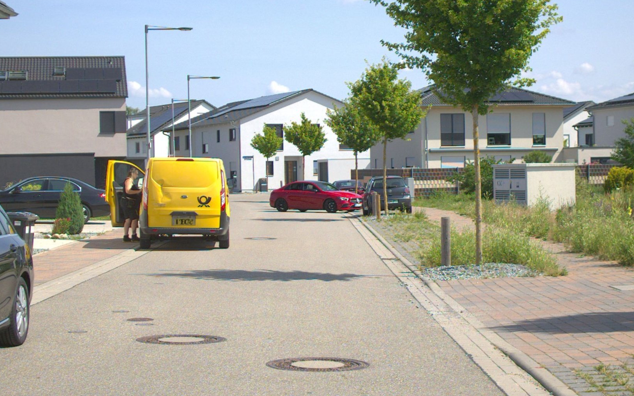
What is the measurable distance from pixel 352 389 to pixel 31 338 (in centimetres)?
381

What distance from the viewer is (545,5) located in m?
20.2

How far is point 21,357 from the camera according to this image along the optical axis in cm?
1144

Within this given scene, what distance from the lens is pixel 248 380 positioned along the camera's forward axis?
10.2 meters

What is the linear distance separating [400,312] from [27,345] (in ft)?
16.5

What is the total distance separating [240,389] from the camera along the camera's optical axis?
9.75m

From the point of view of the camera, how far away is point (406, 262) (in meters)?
24.8

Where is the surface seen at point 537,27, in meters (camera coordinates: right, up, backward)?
(3.32, 2.55, -20.12)

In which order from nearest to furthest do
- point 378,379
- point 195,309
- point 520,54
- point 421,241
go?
point 378,379 → point 195,309 → point 520,54 → point 421,241

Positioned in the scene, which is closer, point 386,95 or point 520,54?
point 520,54

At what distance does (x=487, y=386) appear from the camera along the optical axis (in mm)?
9937

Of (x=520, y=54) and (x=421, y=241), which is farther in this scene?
(x=421, y=241)

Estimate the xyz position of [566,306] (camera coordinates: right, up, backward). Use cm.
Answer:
(296, -128, -1583)

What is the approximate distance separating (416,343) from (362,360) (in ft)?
4.50

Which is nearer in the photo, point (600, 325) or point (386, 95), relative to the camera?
point (600, 325)

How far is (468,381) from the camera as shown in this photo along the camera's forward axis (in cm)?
1022

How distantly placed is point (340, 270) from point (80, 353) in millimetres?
11067

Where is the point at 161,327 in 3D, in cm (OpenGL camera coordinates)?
(-162, -134, -1386)

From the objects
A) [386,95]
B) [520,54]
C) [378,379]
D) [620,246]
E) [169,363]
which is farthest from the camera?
[386,95]

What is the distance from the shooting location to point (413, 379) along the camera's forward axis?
10.4 m

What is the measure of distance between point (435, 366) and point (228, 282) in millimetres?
8906

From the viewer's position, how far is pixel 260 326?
556 inches

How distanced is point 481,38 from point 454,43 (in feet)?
1.72
